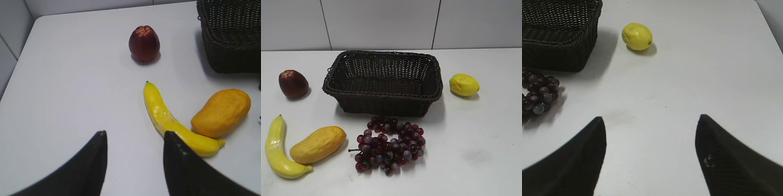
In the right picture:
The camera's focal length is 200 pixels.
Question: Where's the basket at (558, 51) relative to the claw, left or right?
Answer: left

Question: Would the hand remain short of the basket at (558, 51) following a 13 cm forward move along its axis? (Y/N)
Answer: Y

